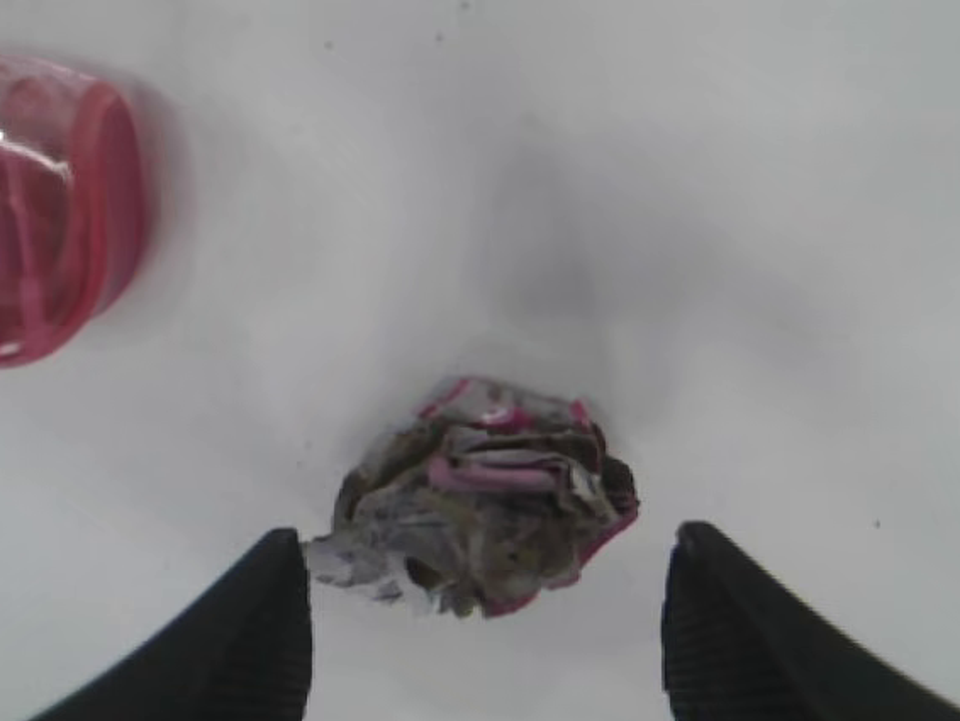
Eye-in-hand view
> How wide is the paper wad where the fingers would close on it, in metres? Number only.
0.048
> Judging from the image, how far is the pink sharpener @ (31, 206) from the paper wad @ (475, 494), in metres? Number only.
0.071
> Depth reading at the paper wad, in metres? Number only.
0.123
